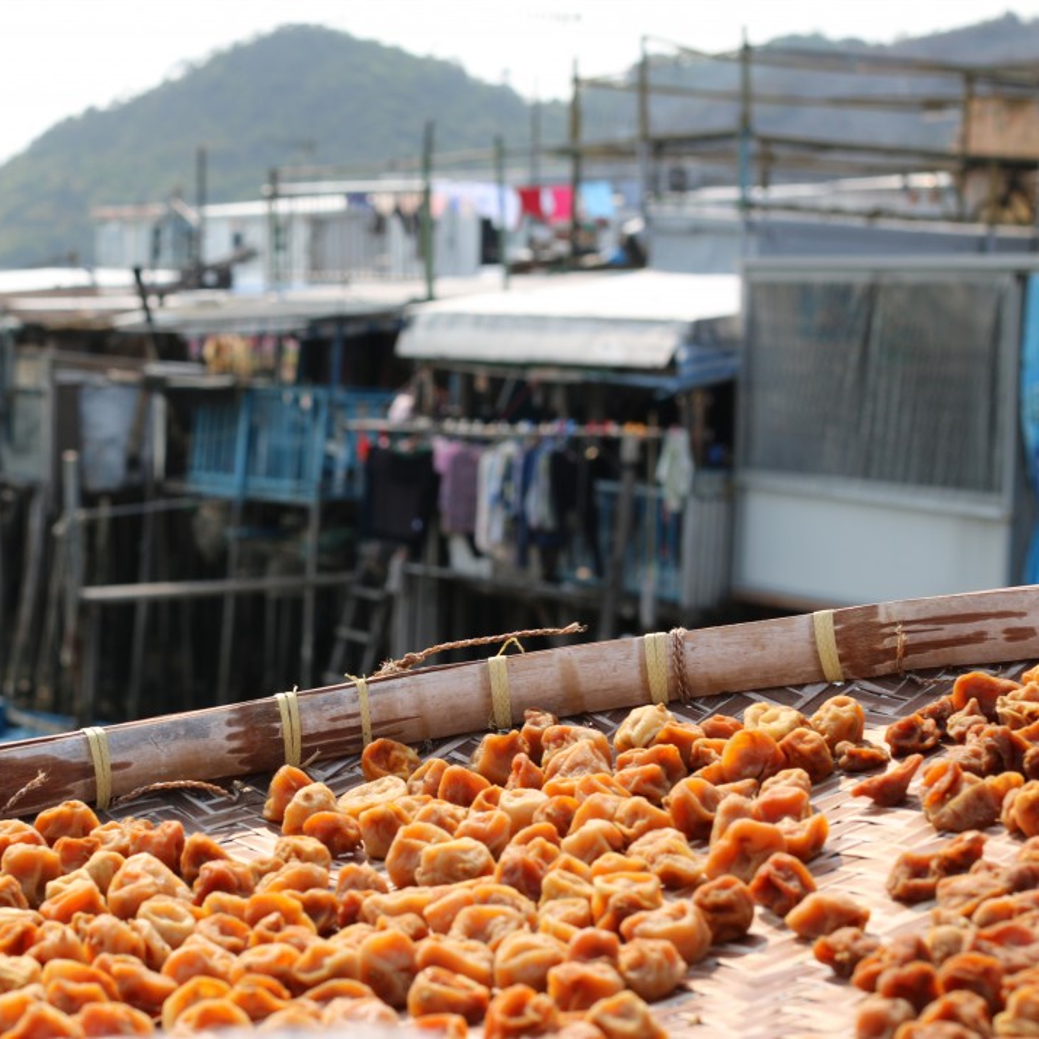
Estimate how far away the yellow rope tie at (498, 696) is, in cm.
522.7
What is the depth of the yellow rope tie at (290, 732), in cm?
504.7
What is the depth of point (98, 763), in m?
4.836
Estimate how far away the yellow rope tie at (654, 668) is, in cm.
532.0
